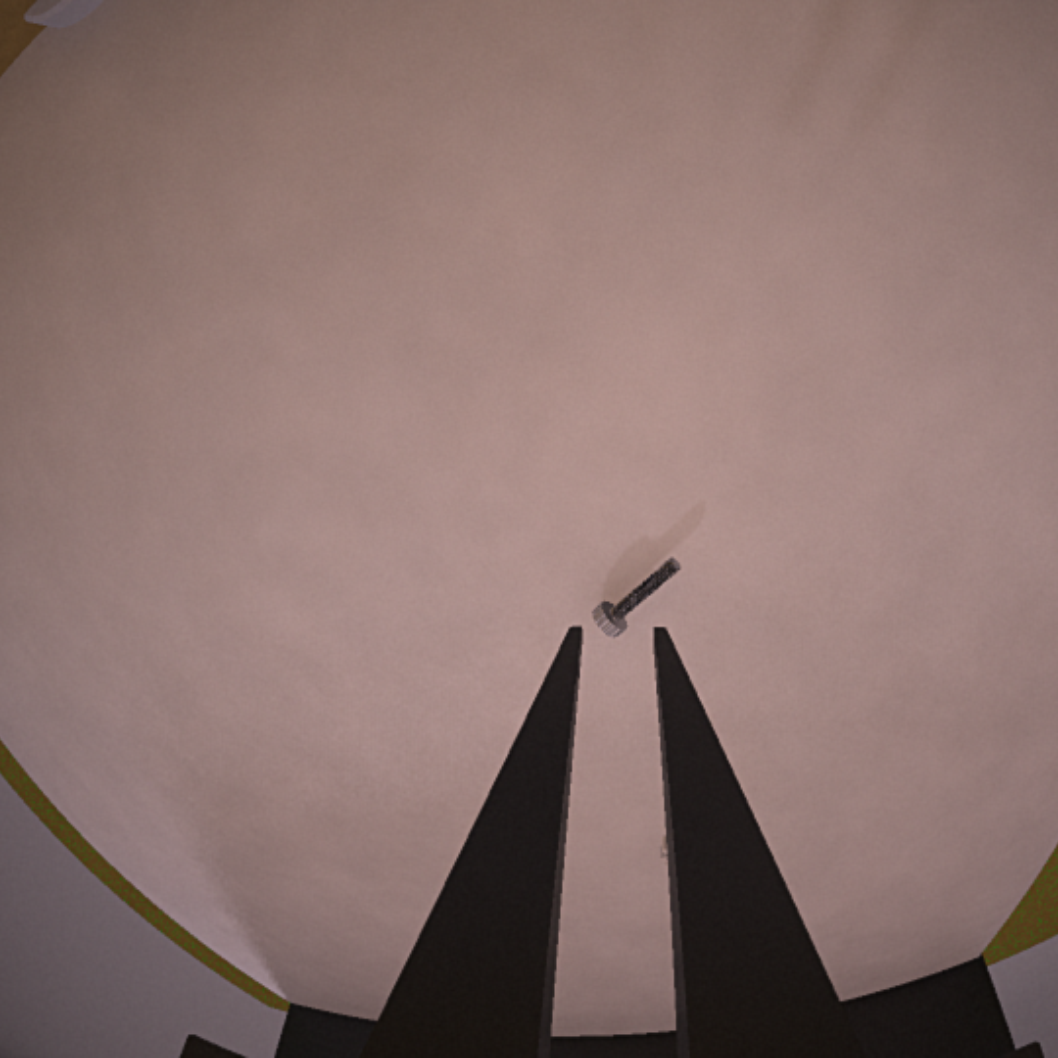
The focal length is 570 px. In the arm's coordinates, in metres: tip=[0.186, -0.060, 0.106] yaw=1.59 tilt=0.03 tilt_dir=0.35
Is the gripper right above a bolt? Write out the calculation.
Bolt: at (614, 614)
Spot straight below the gripper: (616, 530)
Offset right in the image ~ -0.002 m
Offset up in the image ~ -0.032 m
Image right, in the arm's axes = (cos(yaw), sin(yaw)) = (cos(1.59), sin(1.59)) = (-0.019, 1.000)
Image up, in the arm's axes = (-sin(yaw), cos(yaw)) = (-1.000, -0.019)
Move = offset right * image right + offset up * image up = -0.002 * (-0.019, 1.000) + (-0.032) * (-1.000, -0.019) = (0.032, -0.001) m
Target = tip + move = (0.186, -0.060) + (0.032, -0.001) = (0.218, -0.061) m
Distance to move = sqrt(0.032**2 + (-0.001)**2) = 0.032 m
Lined up (within 0.02 m)? 0.032 >= 0.02, so no
